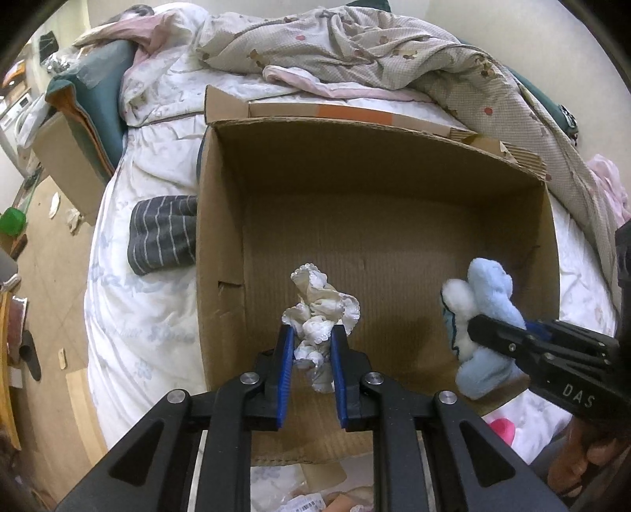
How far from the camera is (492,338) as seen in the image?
0.118 m

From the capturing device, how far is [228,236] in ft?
0.491

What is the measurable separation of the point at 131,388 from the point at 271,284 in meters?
0.179

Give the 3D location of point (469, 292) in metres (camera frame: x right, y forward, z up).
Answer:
(0.109, 0.144, -0.017)

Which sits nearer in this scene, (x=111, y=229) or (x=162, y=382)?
(x=162, y=382)

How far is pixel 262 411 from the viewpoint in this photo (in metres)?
0.065

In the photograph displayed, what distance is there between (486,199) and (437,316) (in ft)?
0.460

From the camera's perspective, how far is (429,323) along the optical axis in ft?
0.705

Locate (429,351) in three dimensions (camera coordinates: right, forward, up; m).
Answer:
(0.115, 0.210, -0.082)

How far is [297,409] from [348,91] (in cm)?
60.0

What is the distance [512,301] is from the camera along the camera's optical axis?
0.650 ft

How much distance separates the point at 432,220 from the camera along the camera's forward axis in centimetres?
22.9

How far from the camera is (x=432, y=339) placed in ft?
0.698

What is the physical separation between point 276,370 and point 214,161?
0.106m

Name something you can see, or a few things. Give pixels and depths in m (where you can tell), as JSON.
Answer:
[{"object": "plush", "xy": [485, 299], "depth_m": 0.129}, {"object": "bed", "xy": [130, 315], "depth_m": 0.196}, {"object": "rumpled quilt", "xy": [355, 51]}, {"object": "white cloth", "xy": [318, 315], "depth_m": 0.122}, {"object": "open box", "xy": [221, 221], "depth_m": 0.131}, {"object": "striped garment", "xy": [162, 236], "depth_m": 0.216}]

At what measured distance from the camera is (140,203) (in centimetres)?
23.3

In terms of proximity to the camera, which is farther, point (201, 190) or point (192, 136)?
point (192, 136)

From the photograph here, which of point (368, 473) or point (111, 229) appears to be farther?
point (111, 229)
